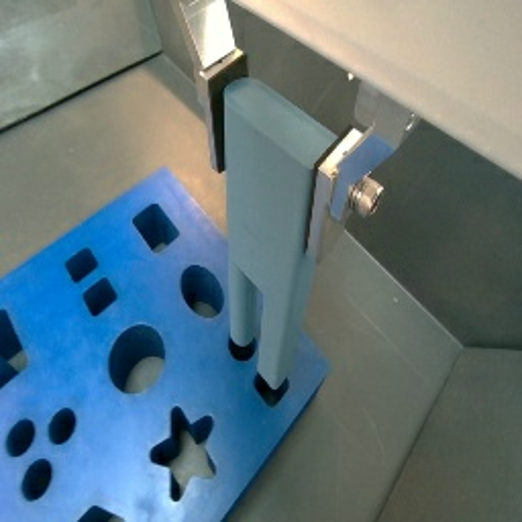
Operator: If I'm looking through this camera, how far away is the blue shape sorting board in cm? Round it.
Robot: 23
